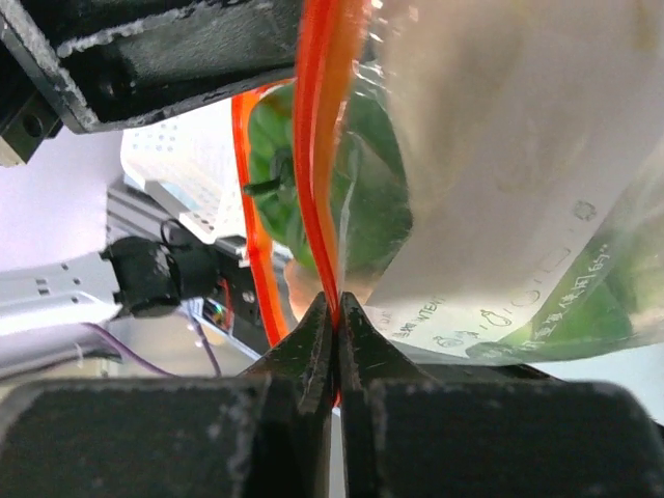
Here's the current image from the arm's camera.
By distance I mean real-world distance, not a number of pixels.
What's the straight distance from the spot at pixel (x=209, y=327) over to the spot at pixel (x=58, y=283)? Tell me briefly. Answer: Roughly 0.220 m in a straight line.
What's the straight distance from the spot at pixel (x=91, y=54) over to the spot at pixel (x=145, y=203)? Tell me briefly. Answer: Roughly 0.624 m in a straight line.
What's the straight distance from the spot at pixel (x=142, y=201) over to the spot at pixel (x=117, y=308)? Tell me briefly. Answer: Roughly 0.294 m in a straight line.
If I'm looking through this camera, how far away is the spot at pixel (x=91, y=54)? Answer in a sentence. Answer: I'd say 0.118 m.
